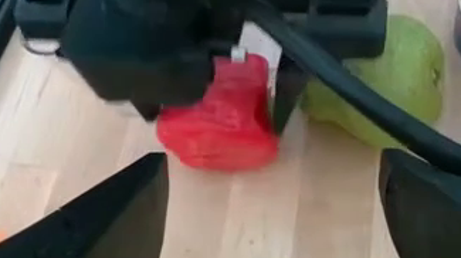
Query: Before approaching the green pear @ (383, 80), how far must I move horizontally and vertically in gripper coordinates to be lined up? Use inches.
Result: right: 3.1 in; down: 1.2 in
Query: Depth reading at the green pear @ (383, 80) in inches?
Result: about 10.3 in
